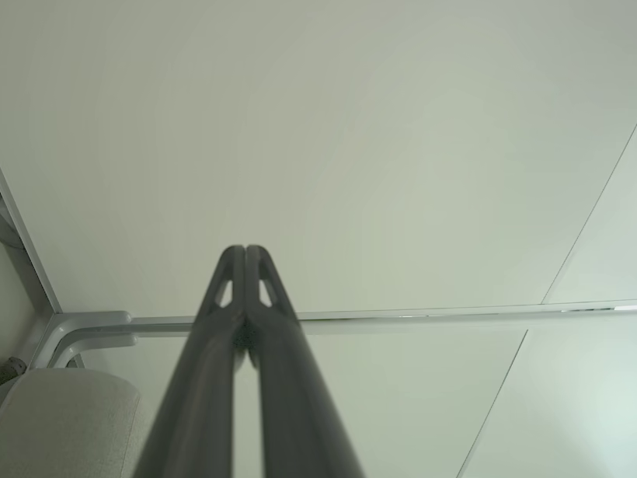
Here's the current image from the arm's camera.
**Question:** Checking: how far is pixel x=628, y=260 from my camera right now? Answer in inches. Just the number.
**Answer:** 37.7

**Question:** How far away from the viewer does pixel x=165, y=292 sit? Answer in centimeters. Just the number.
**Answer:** 83.2

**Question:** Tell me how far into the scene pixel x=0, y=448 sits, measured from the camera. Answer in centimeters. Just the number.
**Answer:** 48.8

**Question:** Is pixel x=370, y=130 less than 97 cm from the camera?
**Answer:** yes

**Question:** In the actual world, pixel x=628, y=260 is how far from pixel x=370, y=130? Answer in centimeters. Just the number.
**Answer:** 70.7

